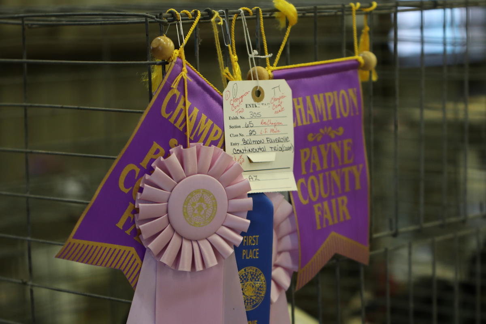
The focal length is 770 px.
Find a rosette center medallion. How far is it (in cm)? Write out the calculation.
Pixel: (197, 206)
Edges: (186, 238), (208, 175)
Span in pixels = sqrt((208 - 186)^2 + (238 - 175)^2) = 67 px
Physical span: about 6.1 cm
Distance = focal length * physical span / span in pixels = 770 * 6.1 / 67 = 70.1 cm
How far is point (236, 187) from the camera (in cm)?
72.1
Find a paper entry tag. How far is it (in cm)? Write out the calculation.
Pixel: (261, 132)
Edges: (250, 80), (273, 190)
Span in pixels = sqrt((273 - 250)^2 + (190 - 80)^2) = 112 px
Physical span: about 11.0 cm
Distance = focal length * physical span / span in pixels = 770 * 11.0 / 112 = 75.6 cm
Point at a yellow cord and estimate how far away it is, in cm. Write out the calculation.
Pixel: (184, 66)
Edges: (185, 10), (187, 147)
Span in pixels = sqrt((187 - 185)^2 + (147 - 10)^2) = 137 px
Physical span: about 12.6 cm
Distance = focal length * physical span / span in pixels = 770 * 12.6 / 137 = 70.8 cm
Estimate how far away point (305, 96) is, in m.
0.80
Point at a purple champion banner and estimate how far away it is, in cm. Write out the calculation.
Pixel: (329, 164)
Edges: (320, 269), (325, 65)
Span in pixels = sqrt((325 - 320)^2 + (269 - 65)^2) = 204 px
Physical span: about 21.7 cm
Distance = focal length * physical span / span in pixels = 770 * 21.7 / 204 = 81.9 cm
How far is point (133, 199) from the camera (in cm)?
71.7
